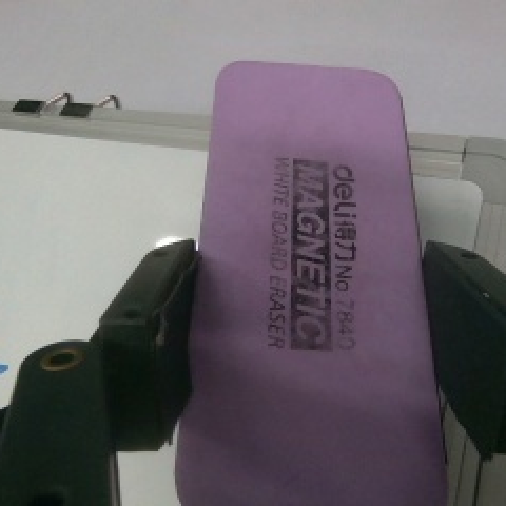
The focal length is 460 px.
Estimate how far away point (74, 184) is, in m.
0.203
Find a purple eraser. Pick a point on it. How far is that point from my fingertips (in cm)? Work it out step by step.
Where the fingertips would meet: at (299, 279), depth ≈ 11.2 cm
Purple eraser: at (310, 420), depth ≈ 8.4 cm
Ahead = object depth − fingertip depth = 8.4 − 11.2 = -2.8 cm
Right of the fingertips ≈ 0.0 cm
Down from the fingertips ≈ 2.4 cm
Total distance = √(ahead² + right² + down²) = √((-2.8)² + 0.0² + 2.4²) = 3.7 cm
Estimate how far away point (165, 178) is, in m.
0.190
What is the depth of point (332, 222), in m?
0.099
